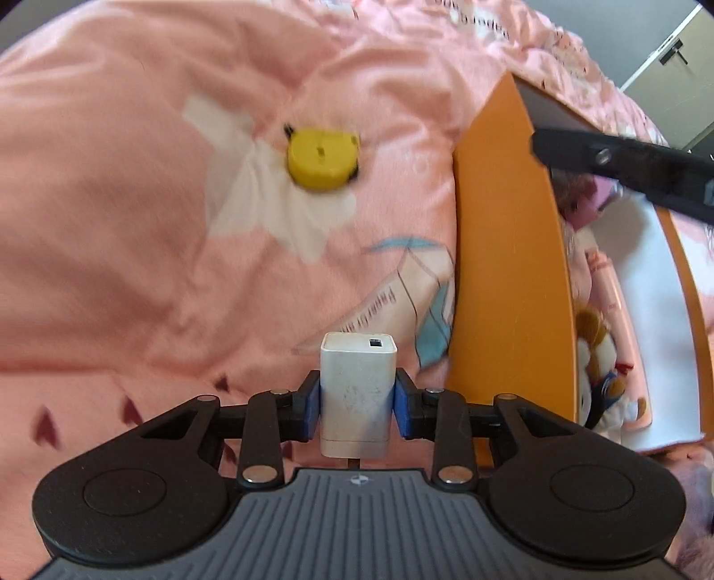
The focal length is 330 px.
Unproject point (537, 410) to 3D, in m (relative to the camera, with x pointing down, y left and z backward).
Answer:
(0.033, -0.051, -0.083)

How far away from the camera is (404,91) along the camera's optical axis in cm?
26.9

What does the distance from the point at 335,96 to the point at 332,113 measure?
0.068ft

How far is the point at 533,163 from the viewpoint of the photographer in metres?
0.164

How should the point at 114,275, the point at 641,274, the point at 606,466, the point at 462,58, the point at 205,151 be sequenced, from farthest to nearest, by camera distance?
the point at 462,58
the point at 641,274
the point at 205,151
the point at 114,275
the point at 606,466

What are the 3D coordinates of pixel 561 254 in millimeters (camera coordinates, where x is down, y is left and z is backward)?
(-20, -91, -130)

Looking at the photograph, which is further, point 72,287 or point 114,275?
point 114,275

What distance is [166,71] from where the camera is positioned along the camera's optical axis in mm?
144

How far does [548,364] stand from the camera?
122 millimetres

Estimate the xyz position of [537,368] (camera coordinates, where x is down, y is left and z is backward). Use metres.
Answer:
(0.031, -0.078, -0.129)

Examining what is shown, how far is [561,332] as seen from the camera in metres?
0.119

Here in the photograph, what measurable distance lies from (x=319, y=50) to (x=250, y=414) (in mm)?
319

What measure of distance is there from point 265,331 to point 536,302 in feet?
0.483

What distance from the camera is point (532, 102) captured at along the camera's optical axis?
0.778ft

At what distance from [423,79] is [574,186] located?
176 mm

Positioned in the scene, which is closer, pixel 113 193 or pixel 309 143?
pixel 113 193

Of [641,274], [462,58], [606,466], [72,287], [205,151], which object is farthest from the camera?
[462,58]

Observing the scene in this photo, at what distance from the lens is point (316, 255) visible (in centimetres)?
21.3

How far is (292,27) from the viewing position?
0.230m

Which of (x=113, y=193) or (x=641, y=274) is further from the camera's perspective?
(x=641, y=274)

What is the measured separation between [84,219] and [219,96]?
14.7 centimetres

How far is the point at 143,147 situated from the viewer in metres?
0.125

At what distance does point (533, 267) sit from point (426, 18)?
1.502ft
